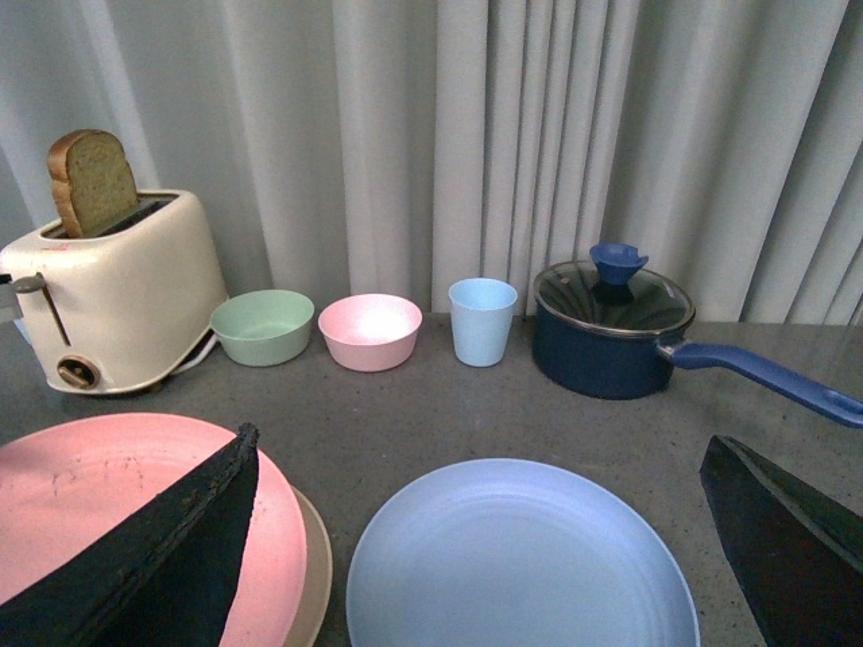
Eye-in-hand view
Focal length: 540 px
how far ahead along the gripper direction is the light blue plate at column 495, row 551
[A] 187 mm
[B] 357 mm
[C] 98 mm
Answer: A
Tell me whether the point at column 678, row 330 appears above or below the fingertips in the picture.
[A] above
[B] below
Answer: A
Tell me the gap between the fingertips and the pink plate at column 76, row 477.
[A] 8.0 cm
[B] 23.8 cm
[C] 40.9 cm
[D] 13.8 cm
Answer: C
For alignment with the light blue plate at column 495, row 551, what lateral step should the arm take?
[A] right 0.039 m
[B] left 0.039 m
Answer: A
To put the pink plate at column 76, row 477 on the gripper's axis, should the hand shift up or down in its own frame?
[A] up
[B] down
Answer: B
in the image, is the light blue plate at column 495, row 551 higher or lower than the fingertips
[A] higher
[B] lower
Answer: B
